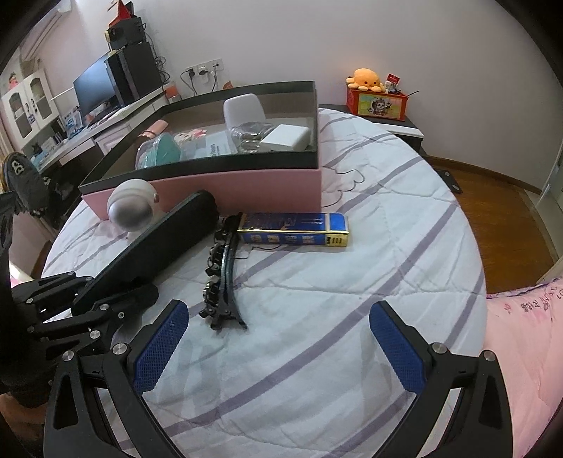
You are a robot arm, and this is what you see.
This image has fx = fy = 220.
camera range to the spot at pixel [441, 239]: 14.0 centimetres
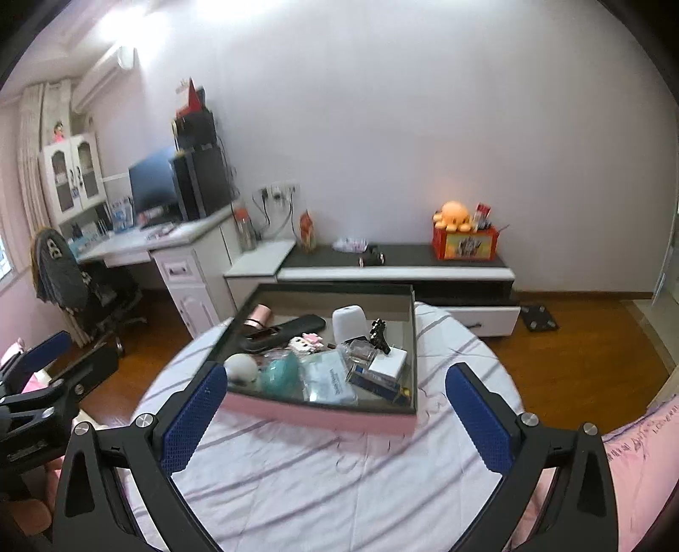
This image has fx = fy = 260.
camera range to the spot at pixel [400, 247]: 141.4 centimetres
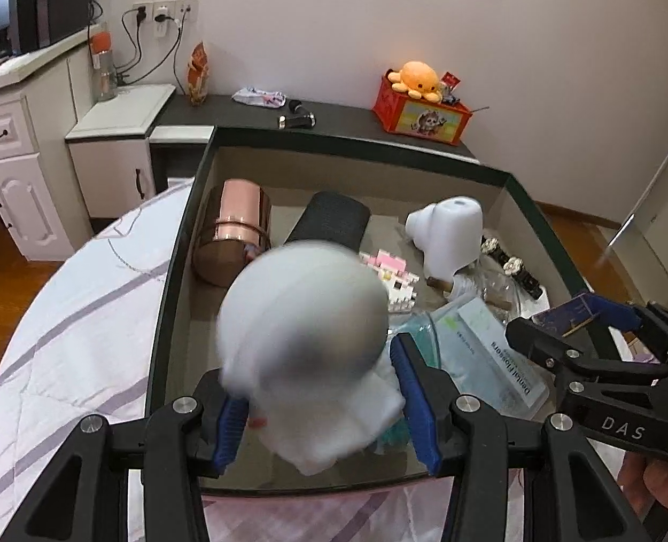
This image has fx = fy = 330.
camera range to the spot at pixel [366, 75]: 113.6 centimetres
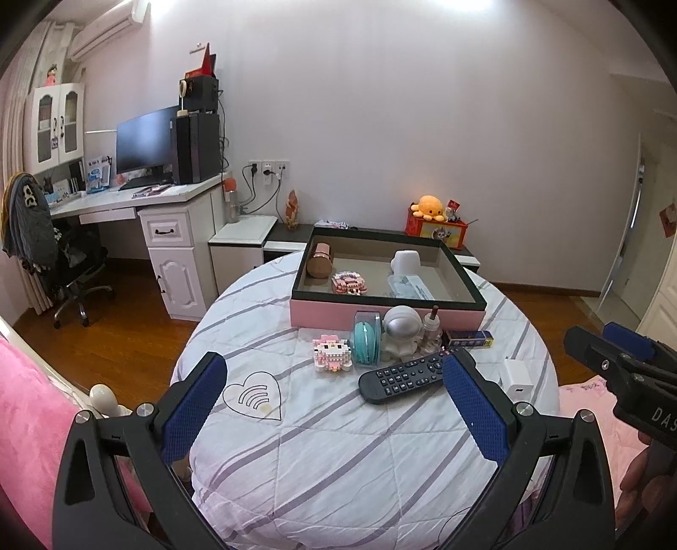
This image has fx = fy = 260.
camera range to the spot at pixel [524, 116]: 113.7 centimetres
